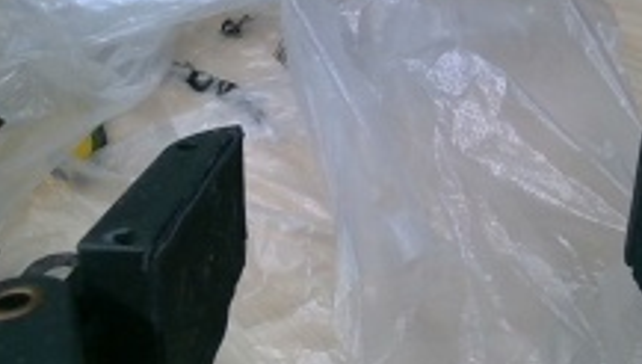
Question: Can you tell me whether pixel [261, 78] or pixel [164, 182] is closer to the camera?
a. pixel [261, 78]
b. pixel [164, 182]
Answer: b

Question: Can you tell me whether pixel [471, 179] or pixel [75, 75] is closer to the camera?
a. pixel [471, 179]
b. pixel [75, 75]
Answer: a

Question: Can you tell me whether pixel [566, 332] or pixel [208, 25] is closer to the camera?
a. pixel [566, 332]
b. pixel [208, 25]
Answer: a

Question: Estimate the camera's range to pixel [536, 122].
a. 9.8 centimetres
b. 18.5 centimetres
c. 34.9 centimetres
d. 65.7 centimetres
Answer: b

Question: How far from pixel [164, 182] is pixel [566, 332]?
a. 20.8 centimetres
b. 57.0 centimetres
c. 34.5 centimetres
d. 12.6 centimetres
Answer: d

